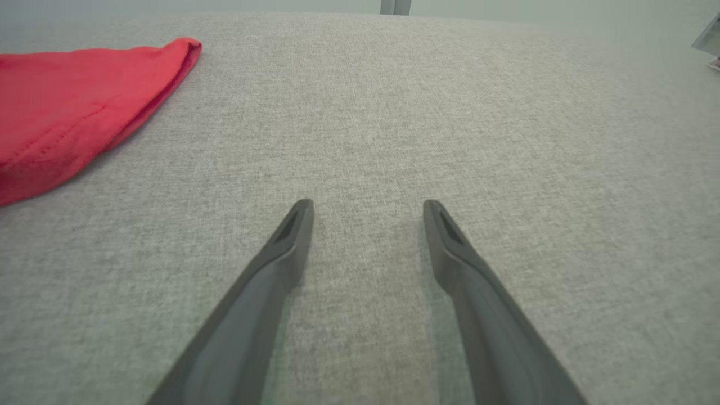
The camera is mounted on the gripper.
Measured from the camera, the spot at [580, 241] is 0.108 m away.
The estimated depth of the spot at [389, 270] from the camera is 0.091 m.
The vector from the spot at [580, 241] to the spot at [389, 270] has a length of 0.081 m.
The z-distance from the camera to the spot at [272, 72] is 0.160 m.
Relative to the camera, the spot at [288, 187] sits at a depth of 0.108 m.
